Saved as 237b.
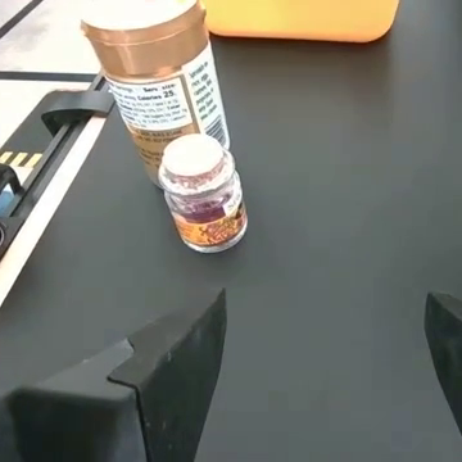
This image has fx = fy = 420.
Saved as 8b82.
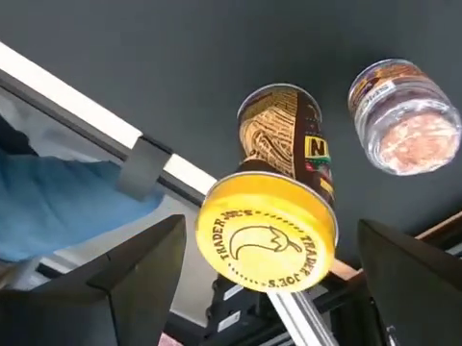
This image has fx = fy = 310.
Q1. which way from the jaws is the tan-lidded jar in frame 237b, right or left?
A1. left

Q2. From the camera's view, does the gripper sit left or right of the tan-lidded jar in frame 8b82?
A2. left

